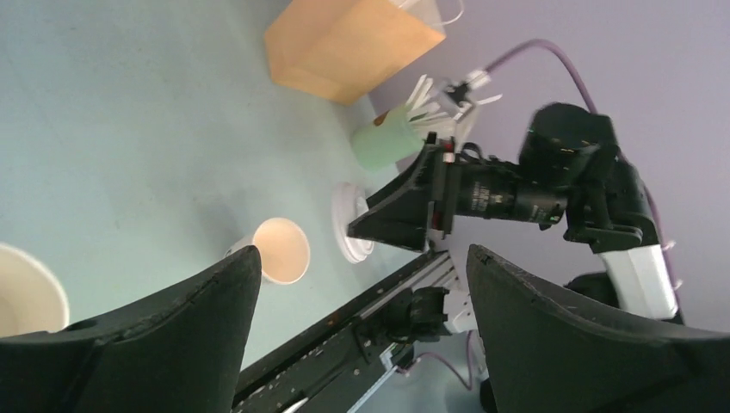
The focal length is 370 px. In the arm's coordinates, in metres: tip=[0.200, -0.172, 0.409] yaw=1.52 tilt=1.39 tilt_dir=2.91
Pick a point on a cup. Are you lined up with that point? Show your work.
Cup: at (280, 241)
Going straight down, the gripper lands at: (109, 334)
Error right in the picture ~ 0.165 m
Error up in the picture ~ 0.135 m
Picture right, in the arm's axes = (cos(yaw), sin(yaw)) = (cos(1.52), sin(1.52)) = (0.051, 0.999)
Picture up, in the arm's axes = (-sin(yaw), cos(yaw)) = (-0.999, 0.051)
Move = error right * picture right + error up * picture up = 0.165 * (0.051, 0.999) + 0.135 * (-0.999, 0.051) = (-0.126, 0.172) m
Target = tip + move = (0.200, -0.172) + (-0.126, 0.172) = (0.074, 0.000) m
Distance to move = sqrt((-0.126)**2 + 0.172**2) = 0.213 m
Lined up (within 0.02 m)? 0.213 >= 0.02, so no
